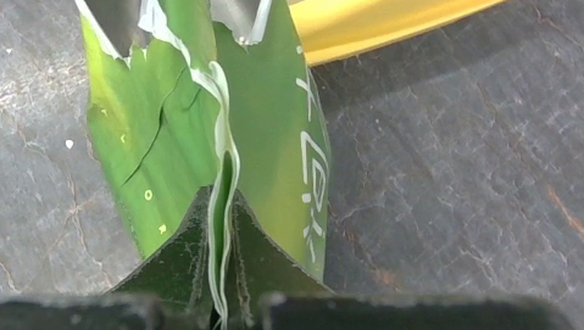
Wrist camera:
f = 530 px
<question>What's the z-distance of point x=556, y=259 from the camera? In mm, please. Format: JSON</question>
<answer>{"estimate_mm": 494}</answer>
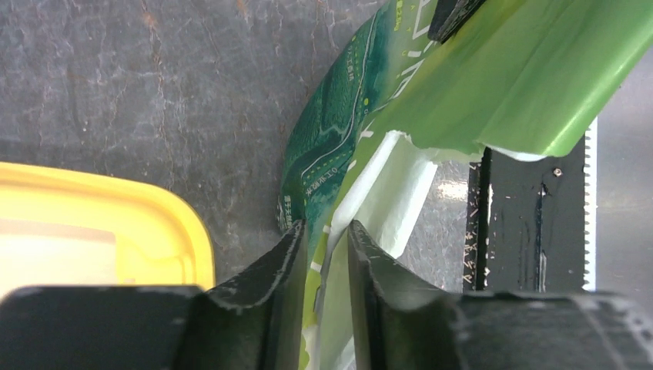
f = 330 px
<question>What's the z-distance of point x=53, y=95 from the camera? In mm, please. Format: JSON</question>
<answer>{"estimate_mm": 340}</answer>
